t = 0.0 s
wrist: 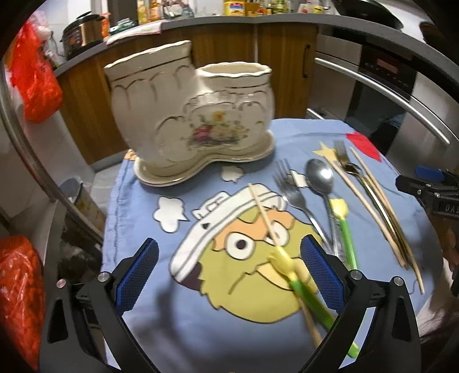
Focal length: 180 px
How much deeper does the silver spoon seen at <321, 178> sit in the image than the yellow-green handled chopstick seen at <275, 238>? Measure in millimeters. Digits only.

35

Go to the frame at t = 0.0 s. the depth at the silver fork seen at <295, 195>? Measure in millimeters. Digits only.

194

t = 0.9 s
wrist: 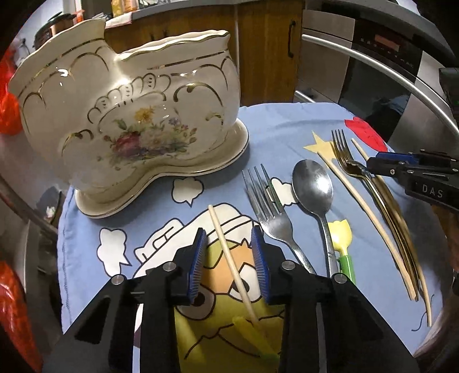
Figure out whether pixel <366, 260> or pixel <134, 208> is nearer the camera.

pixel <366, 260>

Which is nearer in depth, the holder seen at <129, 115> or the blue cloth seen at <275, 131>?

holder

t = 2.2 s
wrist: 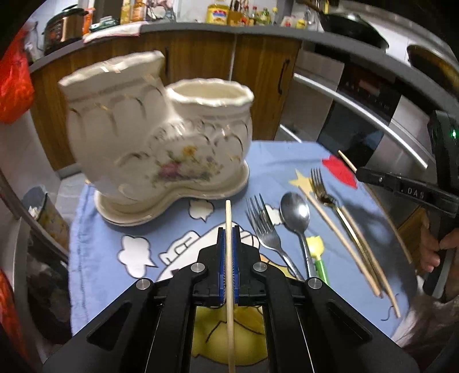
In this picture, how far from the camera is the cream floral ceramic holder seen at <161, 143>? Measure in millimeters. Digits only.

120

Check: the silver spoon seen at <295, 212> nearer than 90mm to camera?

No.

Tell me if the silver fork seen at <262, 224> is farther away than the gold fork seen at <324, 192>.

No.

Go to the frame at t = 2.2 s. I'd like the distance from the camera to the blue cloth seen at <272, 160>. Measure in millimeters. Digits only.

266

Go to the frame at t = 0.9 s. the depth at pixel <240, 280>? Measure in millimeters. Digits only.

108

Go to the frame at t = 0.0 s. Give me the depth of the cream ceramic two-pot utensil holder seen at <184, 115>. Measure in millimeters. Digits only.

141

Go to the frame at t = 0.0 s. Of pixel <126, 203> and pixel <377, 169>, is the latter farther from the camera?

Yes.

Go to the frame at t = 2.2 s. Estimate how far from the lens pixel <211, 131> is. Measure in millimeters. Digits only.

133

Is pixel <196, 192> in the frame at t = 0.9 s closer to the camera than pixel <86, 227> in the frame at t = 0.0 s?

Yes.

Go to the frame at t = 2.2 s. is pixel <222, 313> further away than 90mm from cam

Yes.

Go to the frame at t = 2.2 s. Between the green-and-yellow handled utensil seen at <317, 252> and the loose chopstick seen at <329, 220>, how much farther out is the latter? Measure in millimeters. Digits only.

36

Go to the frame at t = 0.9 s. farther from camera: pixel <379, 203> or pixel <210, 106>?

pixel <379, 203>

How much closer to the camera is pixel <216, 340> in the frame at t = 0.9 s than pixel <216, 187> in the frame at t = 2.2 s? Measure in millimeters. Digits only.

101

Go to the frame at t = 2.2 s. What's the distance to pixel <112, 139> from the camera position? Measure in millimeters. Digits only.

92

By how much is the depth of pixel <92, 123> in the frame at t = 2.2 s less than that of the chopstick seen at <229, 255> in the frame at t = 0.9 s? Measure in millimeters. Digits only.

39

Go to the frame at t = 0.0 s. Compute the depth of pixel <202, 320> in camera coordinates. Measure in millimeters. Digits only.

112

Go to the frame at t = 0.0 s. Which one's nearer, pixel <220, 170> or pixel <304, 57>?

pixel <220, 170>

